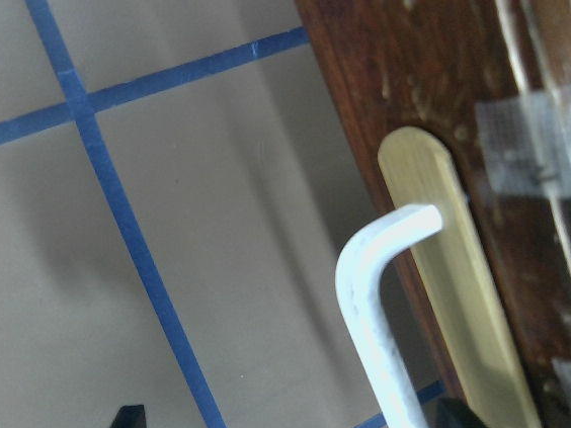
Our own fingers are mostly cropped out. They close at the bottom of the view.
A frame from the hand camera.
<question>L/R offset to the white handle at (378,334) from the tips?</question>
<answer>About 1.1 in right, I think.</answer>
